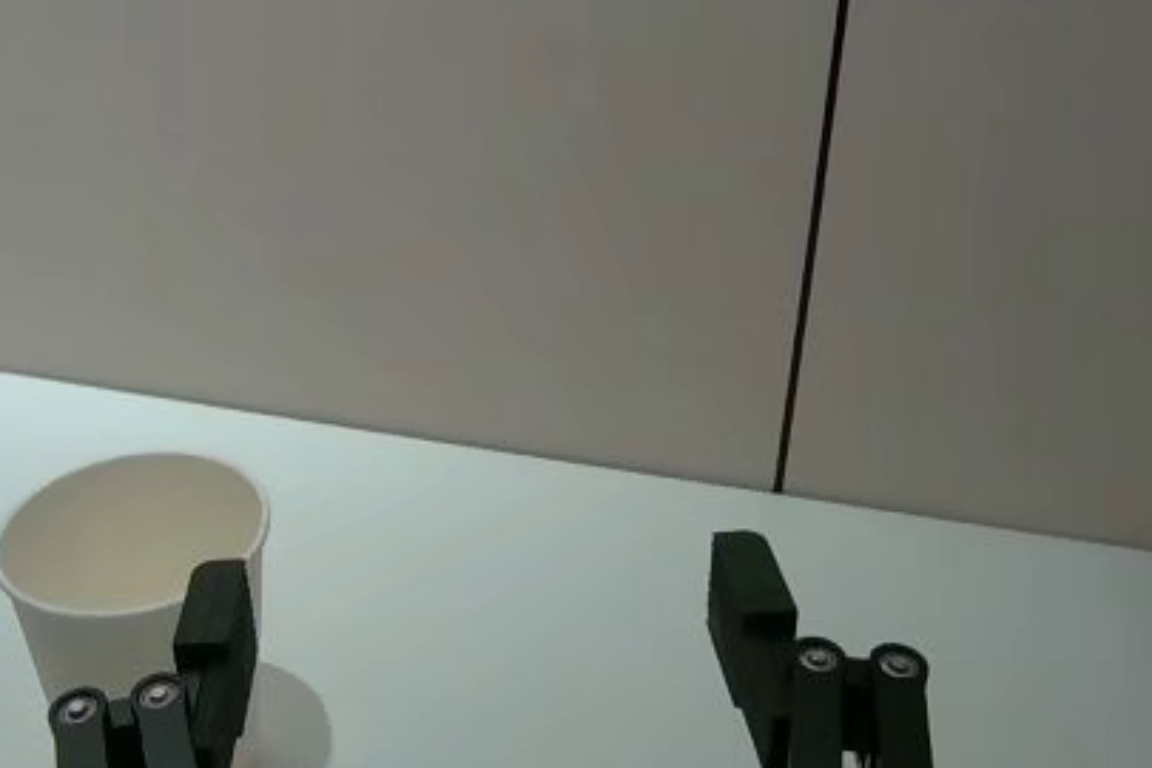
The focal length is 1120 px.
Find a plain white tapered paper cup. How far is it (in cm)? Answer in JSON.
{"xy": [98, 550], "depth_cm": 39.5}
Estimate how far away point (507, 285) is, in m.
0.565
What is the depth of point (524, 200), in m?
0.544
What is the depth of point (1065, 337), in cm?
49.7
